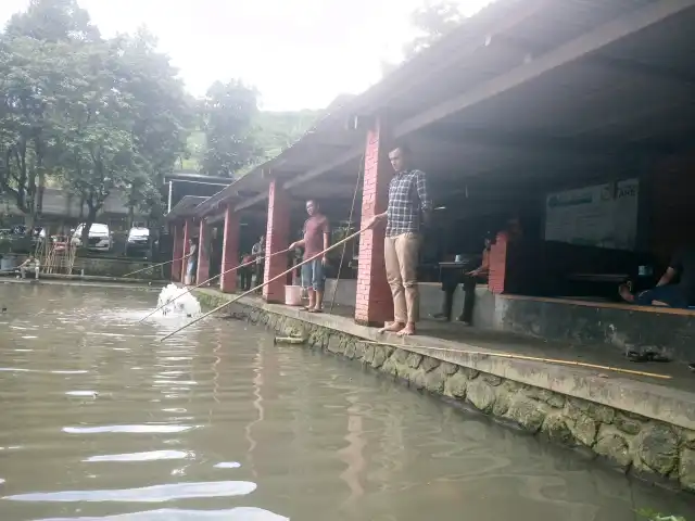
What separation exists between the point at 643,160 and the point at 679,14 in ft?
17.1

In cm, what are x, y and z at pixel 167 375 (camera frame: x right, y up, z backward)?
(-163, -104, -571)

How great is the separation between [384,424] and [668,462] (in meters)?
1.83

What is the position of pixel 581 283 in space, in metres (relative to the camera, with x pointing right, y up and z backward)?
(2.95, -0.29, -7.96)

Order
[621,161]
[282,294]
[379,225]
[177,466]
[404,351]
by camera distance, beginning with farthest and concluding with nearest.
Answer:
[282,294]
[621,161]
[379,225]
[404,351]
[177,466]

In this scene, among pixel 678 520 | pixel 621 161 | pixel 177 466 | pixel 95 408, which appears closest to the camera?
pixel 678 520

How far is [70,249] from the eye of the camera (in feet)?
74.5

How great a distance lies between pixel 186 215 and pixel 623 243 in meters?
15.9

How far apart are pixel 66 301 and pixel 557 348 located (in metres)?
11.3

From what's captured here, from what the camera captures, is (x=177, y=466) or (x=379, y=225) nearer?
(x=177, y=466)

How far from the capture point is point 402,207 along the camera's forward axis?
6.00 m

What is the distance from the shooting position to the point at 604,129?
7.26 meters

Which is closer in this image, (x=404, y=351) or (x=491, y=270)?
(x=404, y=351)

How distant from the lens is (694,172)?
791 centimetres

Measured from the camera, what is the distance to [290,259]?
1522 cm

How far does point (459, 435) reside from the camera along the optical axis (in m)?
4.26

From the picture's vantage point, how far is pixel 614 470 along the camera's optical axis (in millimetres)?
3607

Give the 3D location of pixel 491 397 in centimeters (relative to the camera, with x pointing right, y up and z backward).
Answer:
(109, -104, -477)

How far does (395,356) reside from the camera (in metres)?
6.28

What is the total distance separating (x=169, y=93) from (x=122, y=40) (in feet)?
8.98

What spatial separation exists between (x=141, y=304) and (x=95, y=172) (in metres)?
11.5

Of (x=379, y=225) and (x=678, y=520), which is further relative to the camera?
(x=379, y=225)

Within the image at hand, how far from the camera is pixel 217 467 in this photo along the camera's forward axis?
328 centimetres
